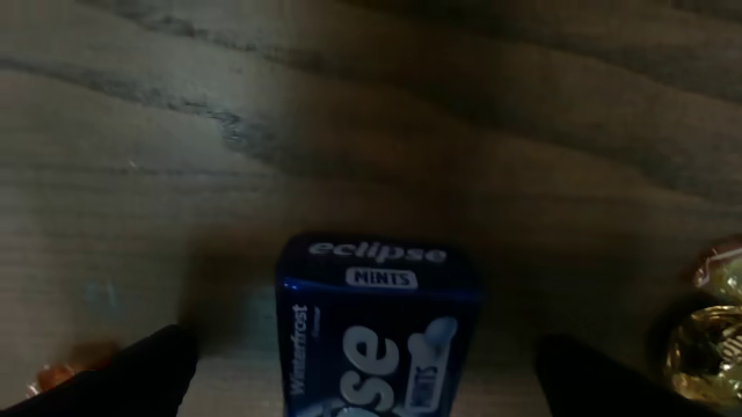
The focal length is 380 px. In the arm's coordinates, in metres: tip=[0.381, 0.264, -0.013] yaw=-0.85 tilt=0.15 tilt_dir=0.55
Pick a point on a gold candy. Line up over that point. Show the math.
Gold candy: at (705, 341)
Spot straight below the gripper: (370, 328)
Error right in the image ≈ 0.081 m
Error up in the image ≈ 0.004 m
Image right, in the arm's axes = (cos(yaw), sin(yaw)) = (cos(-0.85), sin(-0.85)) = (0.660, -0.751)
Image up, in the arm's axes = (-sin(yaw), cos(yaw)) = (0.751, 0.660)
Move = error right * image right + error up * image up = 0.081 * (0.660, -0.751) + 0.004 * (0.751, 0.660) = (0.056, -0.058) m
Target = tip + move = (0.381, 0.264) + (0.056, -0.058) = (0.437, 0.206) m
Distance to move = sqrt(0.056^2 + (-0.058)^2) = 0.081 m
Already lined up (within 0.02 m)? 0.081 >= 0.02, so no
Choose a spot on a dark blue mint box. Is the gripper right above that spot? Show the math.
Dark blue mint box: at (377, 336)
Spot straight below the gripper: (370, 328)
Error right in the image ≈ 0.000 m
Error up in the image ≈ 0.017 m (measured parallel to the ground, though from here the point appears below the landing spot)
Image right, in the arm's axes = (cos(yaw), sin(yaw)) = (cos(-0.85), sin(-0.85)) = (0.660, -0.751)
Image up, in the arm's axes = (-sin(yaw), cos(yaw)) = (0.751, 0.660)
Move = error right * image right + error up * image up = 0.000 * (0.660, -0.751) + 0.017 * (0.751, 0.660) = (0.013, 0.011) m
Target = tip + move = (0.381, 0.264) + (0.013, 0.011) = (0.394, 0.275) m
Distance to move = sqrt(0.013^2 + 0.011^2) = 0.017 m
Lined up (within 0.02 m)? 0.017 < 0.02, so yes
